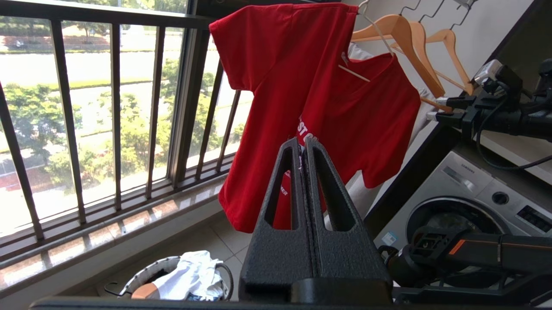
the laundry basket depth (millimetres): 966
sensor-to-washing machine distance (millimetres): 1293
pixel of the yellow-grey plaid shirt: not in the image
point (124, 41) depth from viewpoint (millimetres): 787
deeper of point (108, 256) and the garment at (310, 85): point (108, 256)
